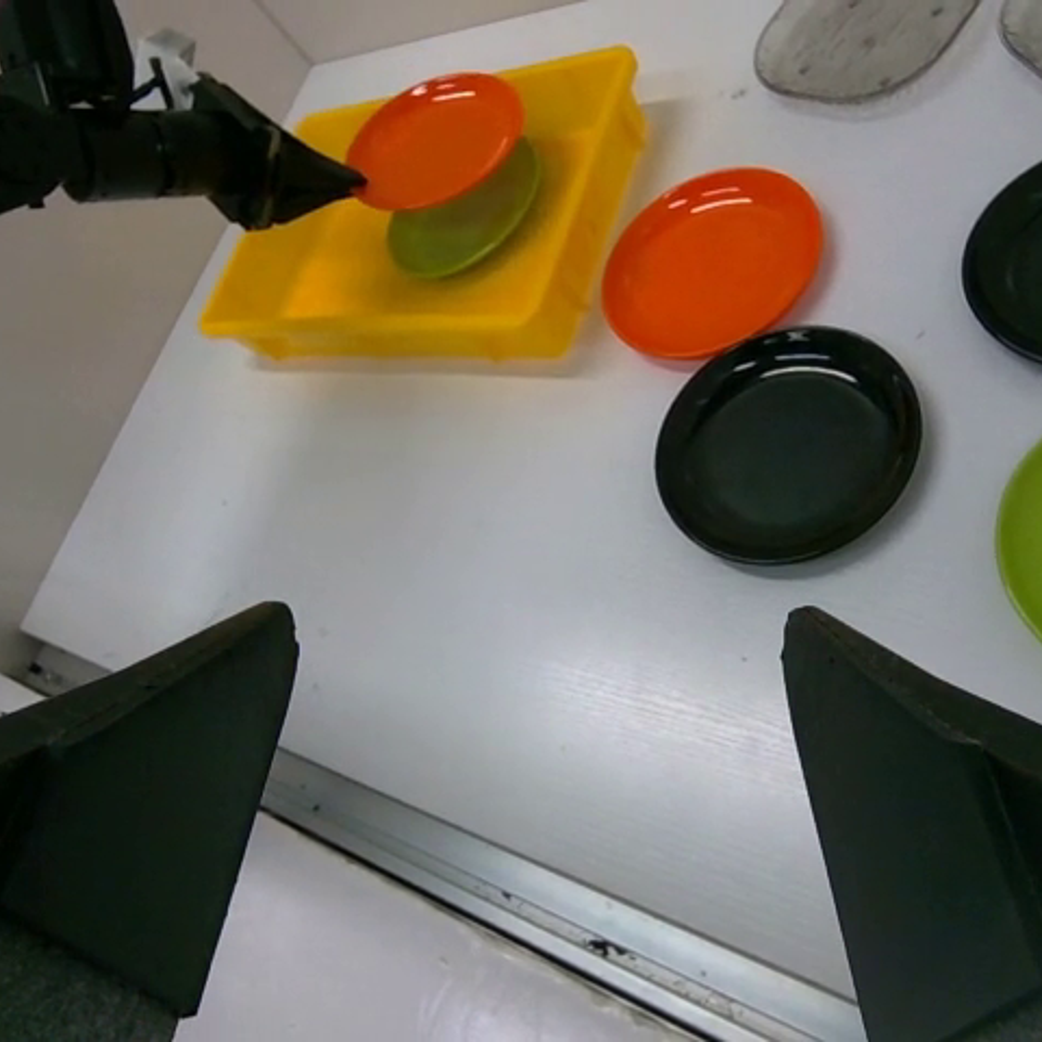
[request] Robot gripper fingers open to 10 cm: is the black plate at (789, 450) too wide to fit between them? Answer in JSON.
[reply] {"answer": true}
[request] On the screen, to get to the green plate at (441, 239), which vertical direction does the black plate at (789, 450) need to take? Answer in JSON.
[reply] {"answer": "up"}
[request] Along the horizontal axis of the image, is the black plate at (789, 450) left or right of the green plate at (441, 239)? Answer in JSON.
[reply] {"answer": "right"}
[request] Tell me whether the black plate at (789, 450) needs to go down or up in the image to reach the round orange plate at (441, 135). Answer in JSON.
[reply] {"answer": "up"}
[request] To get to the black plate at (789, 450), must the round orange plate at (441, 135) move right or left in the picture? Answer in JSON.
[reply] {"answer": "right"}
